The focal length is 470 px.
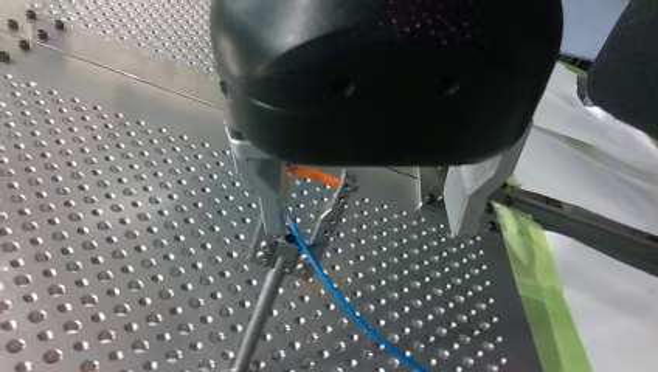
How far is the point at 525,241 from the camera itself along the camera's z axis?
491mm

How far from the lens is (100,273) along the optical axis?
1.010 feet

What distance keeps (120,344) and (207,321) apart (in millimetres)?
54

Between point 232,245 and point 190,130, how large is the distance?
0.146 m

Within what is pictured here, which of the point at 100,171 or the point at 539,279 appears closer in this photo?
the point at 100,171

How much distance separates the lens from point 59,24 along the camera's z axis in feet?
1.654

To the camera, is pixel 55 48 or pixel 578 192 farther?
pixel 578 192

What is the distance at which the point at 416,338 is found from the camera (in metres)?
0.352

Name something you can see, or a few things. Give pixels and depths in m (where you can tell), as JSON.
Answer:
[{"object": "cable", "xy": [334, 293]}, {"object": "clip", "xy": [334, 203], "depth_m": 0.191}]

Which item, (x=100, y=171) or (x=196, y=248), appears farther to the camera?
(x=100, y=171)

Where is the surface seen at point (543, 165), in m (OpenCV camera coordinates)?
(0.288, -0.049, 0.650)

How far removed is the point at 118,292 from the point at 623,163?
762 mm

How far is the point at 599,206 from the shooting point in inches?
24.18

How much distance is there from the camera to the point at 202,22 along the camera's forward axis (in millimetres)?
627

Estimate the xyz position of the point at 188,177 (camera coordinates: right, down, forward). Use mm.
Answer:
(-124, -20, 400)

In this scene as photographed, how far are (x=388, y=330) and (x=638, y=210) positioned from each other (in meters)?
0.488

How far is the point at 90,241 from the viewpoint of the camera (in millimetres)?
323

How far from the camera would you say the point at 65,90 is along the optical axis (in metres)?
0.432
